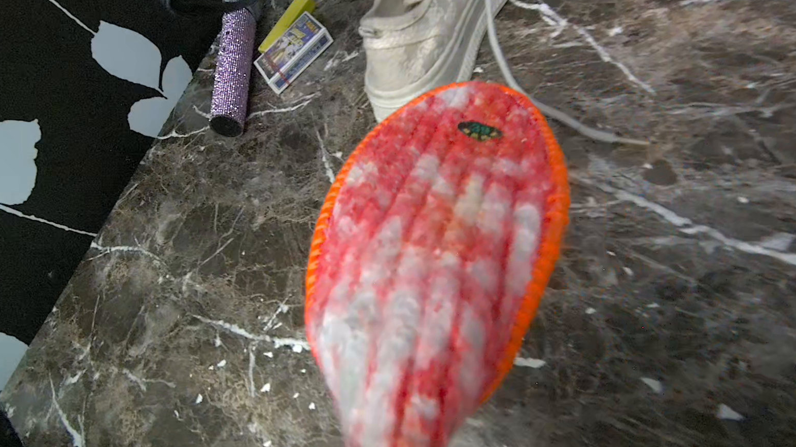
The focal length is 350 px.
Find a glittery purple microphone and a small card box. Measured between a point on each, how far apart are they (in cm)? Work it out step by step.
Glittery purple microphone: at (232, 62), depth ≈ 42.0 cm
Small card box: at (292, 49), depth ≈ 40.0 cm
Difference in the image plane ≈ 7.8 cm
Depth difference = 42.0 - 40.0 = 2.0 cm
Straight-line distance = √(difference in the image plane² + depth difference²) = √(7.8² + 2.0²) = 8.1 cm
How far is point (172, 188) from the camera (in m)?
0.432
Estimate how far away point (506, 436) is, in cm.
18.7
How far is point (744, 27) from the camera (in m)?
0.218
